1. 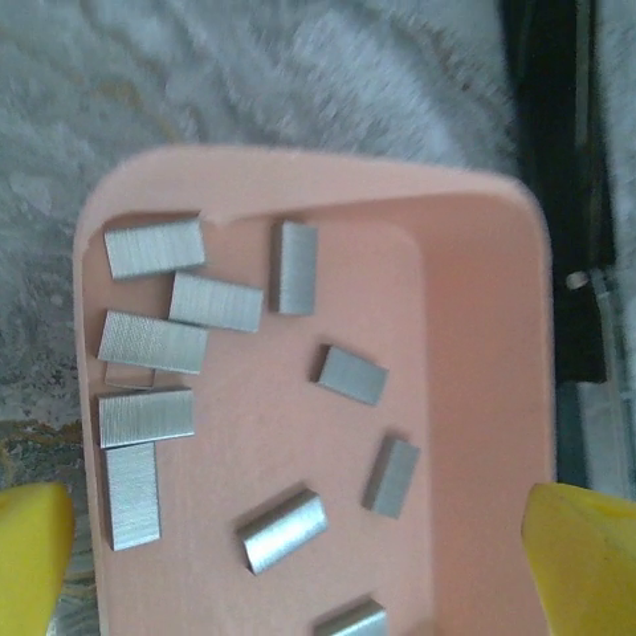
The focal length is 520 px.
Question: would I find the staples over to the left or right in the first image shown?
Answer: left

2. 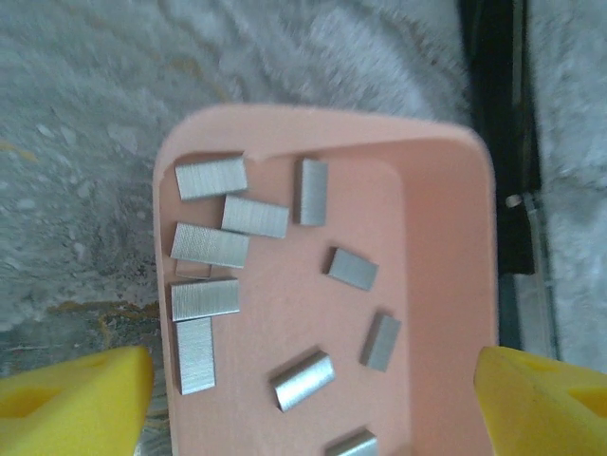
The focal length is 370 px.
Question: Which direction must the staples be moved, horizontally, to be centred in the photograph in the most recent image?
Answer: right

